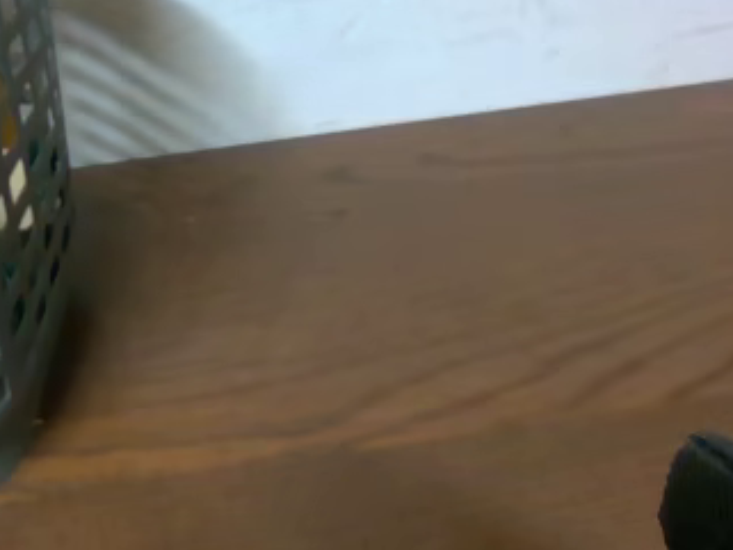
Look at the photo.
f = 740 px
From the lens, the spot at (715, 389) is about 36.7 centimeters away.
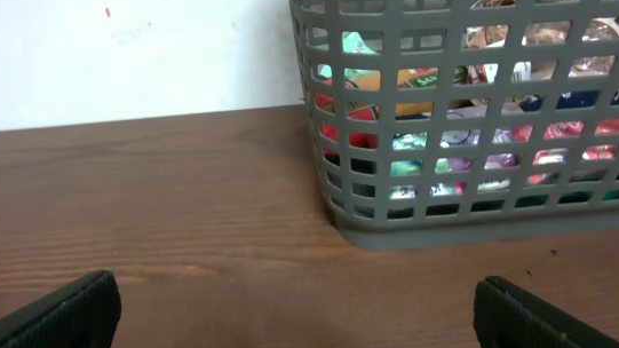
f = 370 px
From the lens, the spot at (47, 242) is about 35.9 centimeters away.
